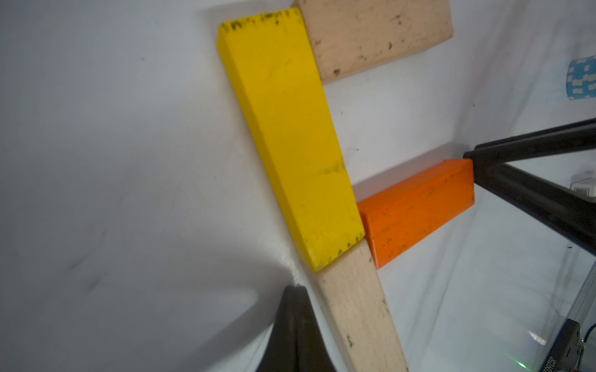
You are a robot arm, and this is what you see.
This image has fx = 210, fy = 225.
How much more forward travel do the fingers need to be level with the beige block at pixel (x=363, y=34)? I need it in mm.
About 37 mm.
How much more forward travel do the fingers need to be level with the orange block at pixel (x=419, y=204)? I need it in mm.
About 30 mm.
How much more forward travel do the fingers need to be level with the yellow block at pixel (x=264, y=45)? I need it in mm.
About 16 mm.
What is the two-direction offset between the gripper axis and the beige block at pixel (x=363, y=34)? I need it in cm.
Go 2.7 cm right and 9.9 cm up.
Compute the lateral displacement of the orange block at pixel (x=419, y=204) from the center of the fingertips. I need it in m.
Roughly 0.065 m right.
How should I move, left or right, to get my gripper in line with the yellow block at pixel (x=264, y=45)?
Left, judging by the image.
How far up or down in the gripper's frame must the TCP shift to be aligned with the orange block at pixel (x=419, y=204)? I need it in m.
Go 0.028 m up.
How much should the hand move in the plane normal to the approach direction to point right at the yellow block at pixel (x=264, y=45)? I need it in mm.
Move 10 mm left and 94 mm up.
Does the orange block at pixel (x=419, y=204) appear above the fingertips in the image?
Yes.
